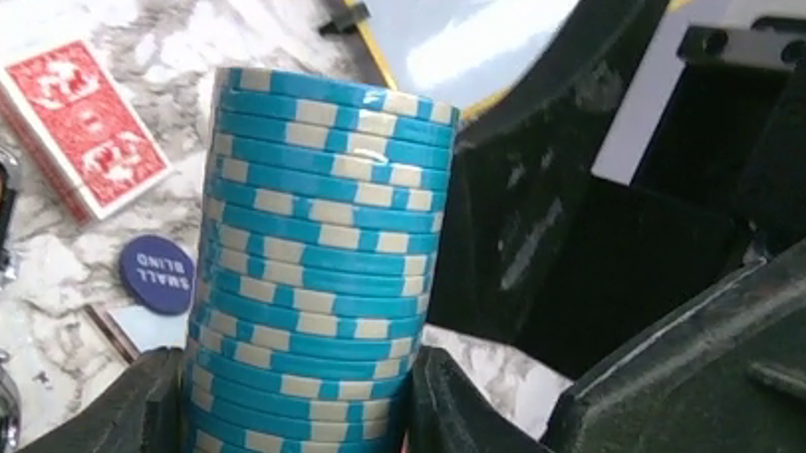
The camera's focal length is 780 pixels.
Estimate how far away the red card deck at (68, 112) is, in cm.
37.7
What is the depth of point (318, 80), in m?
0.11
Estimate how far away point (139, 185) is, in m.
0.41
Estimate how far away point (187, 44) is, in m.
0.50
